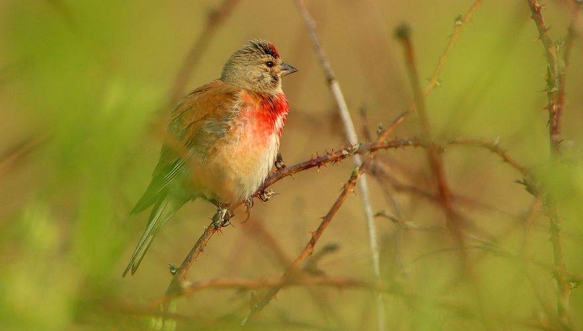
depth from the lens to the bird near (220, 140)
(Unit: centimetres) 48.2 cm
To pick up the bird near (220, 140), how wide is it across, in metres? 0.053 m
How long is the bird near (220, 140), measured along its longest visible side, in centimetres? 12.7 cm
